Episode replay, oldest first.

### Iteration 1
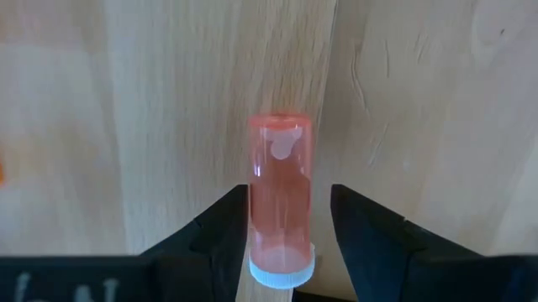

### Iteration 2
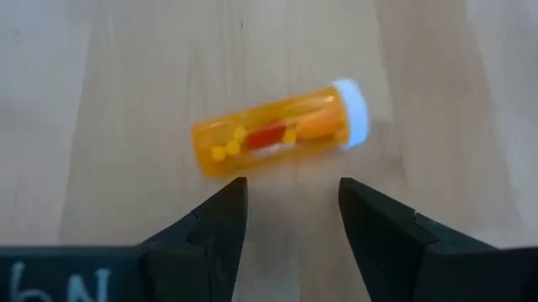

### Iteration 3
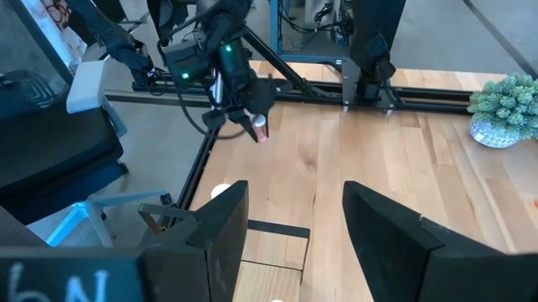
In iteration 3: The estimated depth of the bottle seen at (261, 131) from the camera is 0.55 m.
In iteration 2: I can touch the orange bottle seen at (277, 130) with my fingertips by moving 0.01 m left, 0.03 m up and 0.00 m forward.
